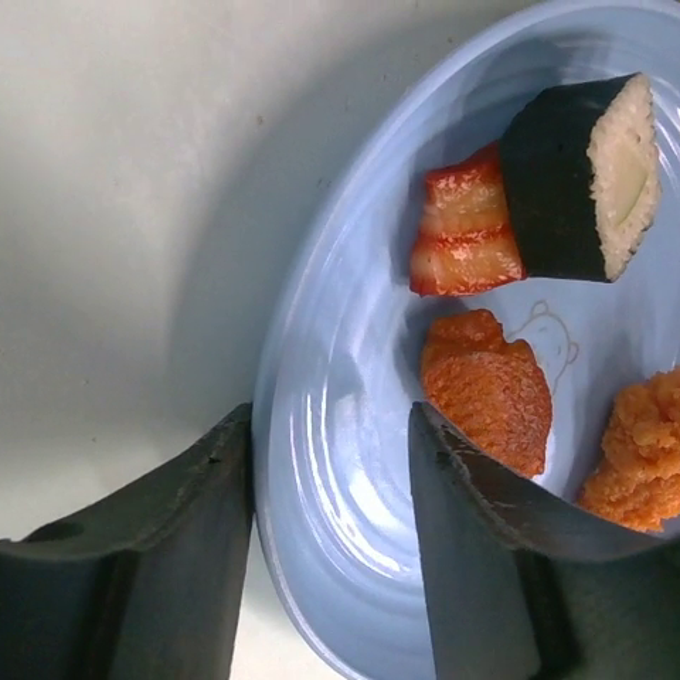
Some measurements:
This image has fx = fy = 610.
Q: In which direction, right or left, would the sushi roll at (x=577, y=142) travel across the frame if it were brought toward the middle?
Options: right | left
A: left
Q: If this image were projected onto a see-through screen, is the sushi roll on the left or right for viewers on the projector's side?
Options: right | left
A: right
